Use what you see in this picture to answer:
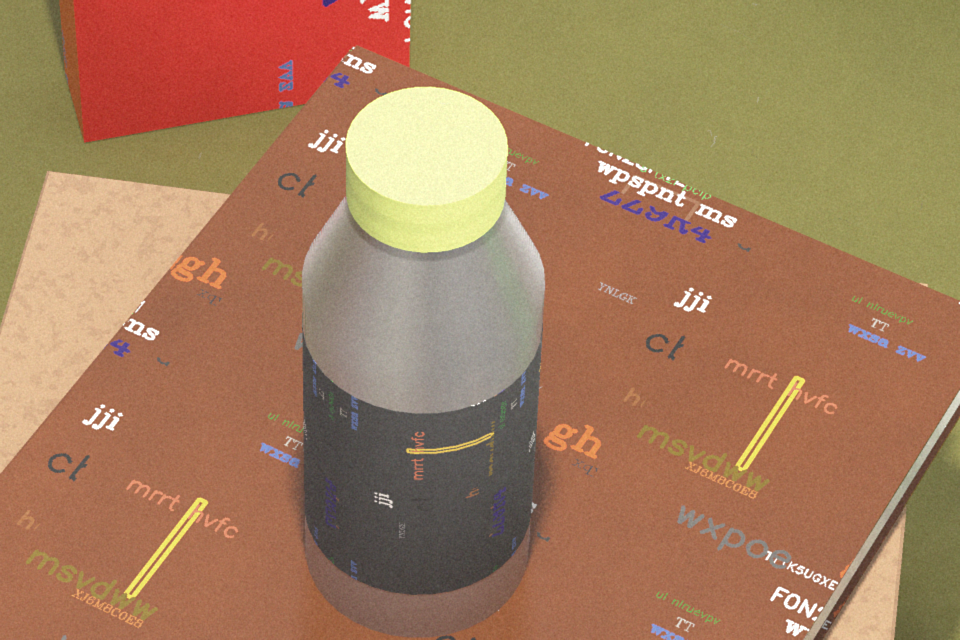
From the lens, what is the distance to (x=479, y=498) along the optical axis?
29.76 inches

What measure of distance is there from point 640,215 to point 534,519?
0.297 feet

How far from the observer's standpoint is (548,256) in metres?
0.855

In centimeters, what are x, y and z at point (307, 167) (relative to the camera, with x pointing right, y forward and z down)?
(-3.9, 87.1, -3.5)

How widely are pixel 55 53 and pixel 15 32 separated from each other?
0.014 meters

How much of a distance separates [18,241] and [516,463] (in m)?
0.276

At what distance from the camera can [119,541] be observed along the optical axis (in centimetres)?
80.0

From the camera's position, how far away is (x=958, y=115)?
1.037 meters

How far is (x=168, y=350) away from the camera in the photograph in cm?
83.4

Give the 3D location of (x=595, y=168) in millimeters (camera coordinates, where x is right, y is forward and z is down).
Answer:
(26, 873, -35)

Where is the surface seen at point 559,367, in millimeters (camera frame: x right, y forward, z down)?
(17, 834, 10)

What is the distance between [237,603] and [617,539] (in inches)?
3.20

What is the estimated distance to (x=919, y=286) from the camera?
2.797ft

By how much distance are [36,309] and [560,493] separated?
13.3 centimetres

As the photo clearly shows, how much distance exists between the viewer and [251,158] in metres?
1.019

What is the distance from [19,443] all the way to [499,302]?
15.8cm

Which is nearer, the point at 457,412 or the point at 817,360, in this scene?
the point at 457,412

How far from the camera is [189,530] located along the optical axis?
80.3cm

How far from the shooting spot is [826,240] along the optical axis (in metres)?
1.006

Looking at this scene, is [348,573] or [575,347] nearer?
[348,573]
